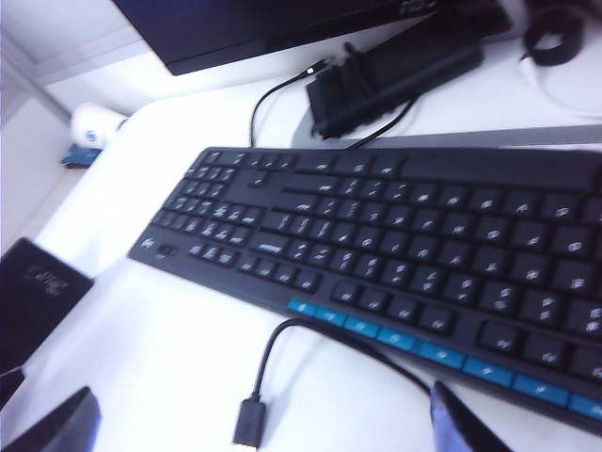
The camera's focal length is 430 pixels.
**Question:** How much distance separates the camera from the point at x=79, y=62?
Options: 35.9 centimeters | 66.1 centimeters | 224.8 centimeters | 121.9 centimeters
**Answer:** 66.1 centimeters

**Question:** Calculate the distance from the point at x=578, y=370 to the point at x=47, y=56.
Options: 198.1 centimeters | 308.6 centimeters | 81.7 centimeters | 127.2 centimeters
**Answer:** 81.7 centimeters

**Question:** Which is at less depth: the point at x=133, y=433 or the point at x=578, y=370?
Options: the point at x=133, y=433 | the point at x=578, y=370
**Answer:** the point at x=578, y=370

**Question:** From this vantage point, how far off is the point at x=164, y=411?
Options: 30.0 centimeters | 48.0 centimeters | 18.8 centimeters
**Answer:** 30.0 centimeters

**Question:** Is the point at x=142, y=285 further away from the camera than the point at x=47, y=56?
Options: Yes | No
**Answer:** No

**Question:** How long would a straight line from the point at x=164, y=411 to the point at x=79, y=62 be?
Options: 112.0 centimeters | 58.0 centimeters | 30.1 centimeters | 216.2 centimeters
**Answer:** 58.0 centimeters

